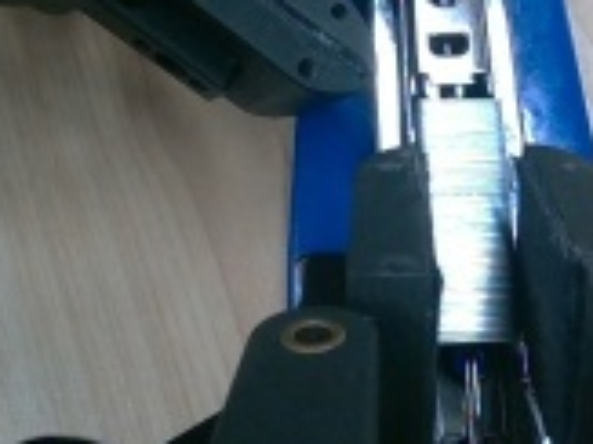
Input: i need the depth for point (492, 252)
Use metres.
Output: Point (492, 252) sits about 0.094 metres away.
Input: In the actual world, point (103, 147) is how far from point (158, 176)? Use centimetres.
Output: I get 1.3 centimetres.
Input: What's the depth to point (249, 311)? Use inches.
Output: It's about 5.8 inches away.
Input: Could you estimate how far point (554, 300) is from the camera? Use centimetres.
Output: Estimated at 7.7 centimetres.
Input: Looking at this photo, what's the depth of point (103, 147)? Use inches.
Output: I'd say 6.3 inches.
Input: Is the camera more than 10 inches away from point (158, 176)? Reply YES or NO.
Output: NO
